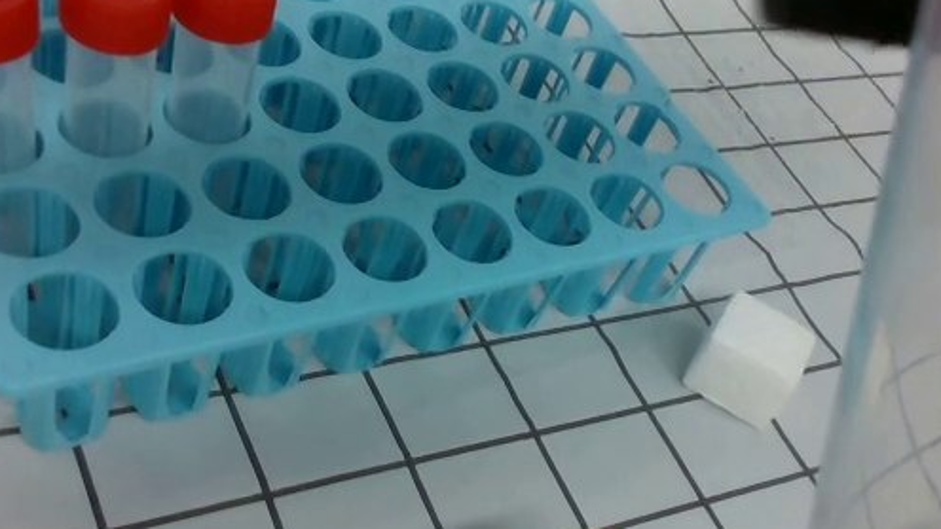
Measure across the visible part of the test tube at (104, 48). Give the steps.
Physical span ~ 2.5 cm
Opposite edges: (67, 48), (158, 48)
Span in the image = 158 - 67 = 91 px
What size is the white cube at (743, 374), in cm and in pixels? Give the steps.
Physical span ~ 4.1 cm
Opposite edges: (724, 409), (779, 313)
Span in the image = sqrt((779 - 724)**2 + (409 - 313)**2) = 111 px
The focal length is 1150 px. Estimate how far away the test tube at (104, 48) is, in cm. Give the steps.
Distance from the camera = focal length * physical span / span in the image = 1150 * 2.5 / 91 = 31.6 cm
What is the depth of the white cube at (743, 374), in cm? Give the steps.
Distance from the camera = focal length * physical span / span in the image = 1150 * 4.1 / 111 = 42.5 cm
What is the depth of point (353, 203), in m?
0.372
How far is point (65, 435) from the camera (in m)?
0.341
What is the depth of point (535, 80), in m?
0.458
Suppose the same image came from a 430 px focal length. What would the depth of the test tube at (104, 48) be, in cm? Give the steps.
Distance from the camera = focal length * physical span / span in the image = 430 * 2.5 / 91 = 11.8 cm
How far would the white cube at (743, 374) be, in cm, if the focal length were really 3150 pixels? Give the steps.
Distance from the camera = focal length * physical span / span in the image = 3150 * 4.1 / 111 = 116.4 cm
